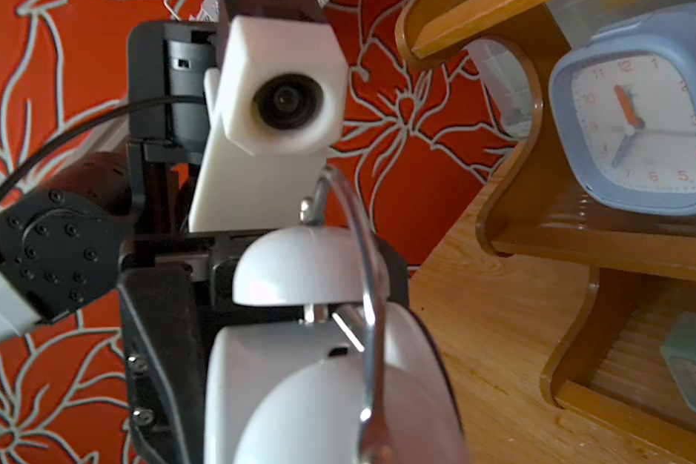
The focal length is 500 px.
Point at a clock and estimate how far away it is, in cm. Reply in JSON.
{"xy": [656, 92], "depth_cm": 23.3}
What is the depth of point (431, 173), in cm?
79.3
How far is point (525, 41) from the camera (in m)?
0.357
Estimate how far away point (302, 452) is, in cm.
6.9
